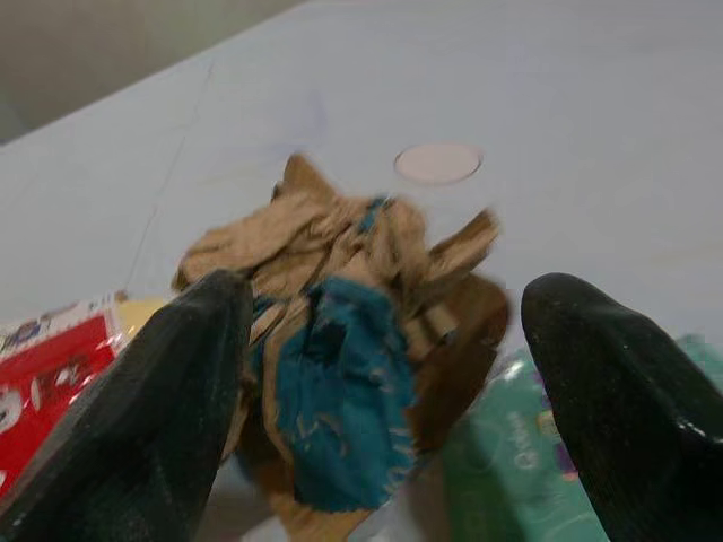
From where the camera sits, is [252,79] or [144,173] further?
[252,79]

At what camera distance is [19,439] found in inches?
5.16

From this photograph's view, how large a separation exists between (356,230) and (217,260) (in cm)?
4.3

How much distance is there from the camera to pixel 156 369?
0.207 ft

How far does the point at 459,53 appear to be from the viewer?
377mm

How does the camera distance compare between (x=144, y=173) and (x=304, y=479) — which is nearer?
(x=304, y=479)

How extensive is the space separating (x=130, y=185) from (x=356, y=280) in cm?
24.2

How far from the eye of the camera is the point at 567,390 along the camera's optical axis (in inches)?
3.31

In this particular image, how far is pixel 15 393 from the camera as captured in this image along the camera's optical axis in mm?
145

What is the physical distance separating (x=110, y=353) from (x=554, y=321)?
0.453 ft

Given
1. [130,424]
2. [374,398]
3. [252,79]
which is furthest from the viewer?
[252,79]

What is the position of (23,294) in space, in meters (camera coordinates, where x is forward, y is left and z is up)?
(0.224, 0.167, -0.015)

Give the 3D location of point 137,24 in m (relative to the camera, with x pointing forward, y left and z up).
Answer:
(0.898, 0.444, 0.475)

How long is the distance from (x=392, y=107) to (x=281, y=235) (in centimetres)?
21.6

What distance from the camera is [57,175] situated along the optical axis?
326 mm

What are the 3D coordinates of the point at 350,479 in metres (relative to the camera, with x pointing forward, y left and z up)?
(0.105, 0.003, -0.049)

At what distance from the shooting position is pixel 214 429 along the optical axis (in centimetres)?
7.7

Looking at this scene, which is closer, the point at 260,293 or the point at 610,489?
the point at 610,489

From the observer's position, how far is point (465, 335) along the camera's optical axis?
0.12 meters

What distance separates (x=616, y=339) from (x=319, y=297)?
68 mm

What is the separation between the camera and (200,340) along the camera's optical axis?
0.07 m

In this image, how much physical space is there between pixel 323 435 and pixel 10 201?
0.31m

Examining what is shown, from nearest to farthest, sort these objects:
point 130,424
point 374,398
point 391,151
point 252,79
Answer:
1. point 130,424
2. point 374,398
3. point 391,151
4. point 252,79
